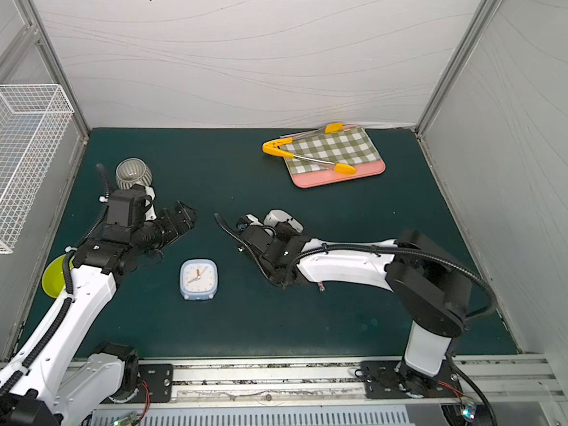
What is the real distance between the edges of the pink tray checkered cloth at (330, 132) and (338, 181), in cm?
19.9
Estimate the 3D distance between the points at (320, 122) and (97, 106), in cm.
76.1
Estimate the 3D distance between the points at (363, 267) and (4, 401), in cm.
48.6
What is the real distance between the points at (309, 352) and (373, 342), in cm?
15.1
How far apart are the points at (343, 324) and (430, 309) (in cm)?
41.4
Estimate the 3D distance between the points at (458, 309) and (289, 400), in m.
0.441
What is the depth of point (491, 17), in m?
0.935
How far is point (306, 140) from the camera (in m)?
1.192
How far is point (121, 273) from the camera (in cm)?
56.9
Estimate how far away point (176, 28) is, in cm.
97.9
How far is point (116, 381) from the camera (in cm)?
62.2
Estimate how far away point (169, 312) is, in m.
0.847
